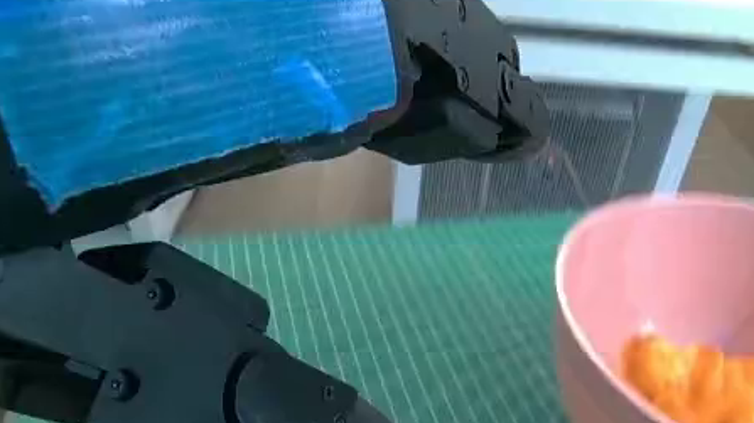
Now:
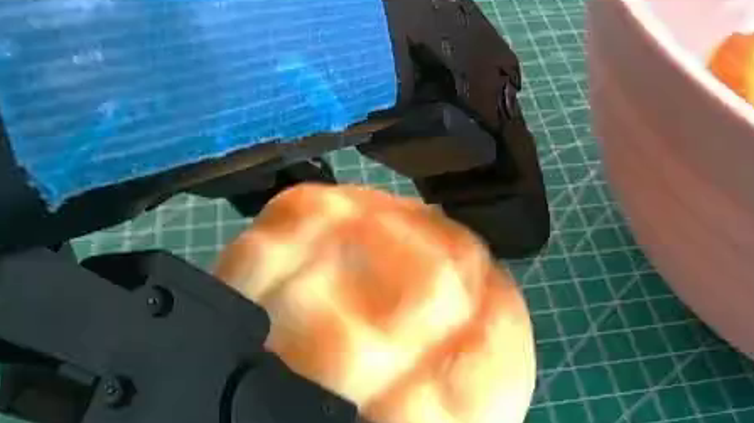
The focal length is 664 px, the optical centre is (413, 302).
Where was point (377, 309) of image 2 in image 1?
out of view
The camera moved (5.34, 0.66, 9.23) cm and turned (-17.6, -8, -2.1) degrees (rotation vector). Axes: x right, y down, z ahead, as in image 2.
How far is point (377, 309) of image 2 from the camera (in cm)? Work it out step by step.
Match in image 1: out of view, so can't triangulate
Depth by eye ≈ 13.6 cm
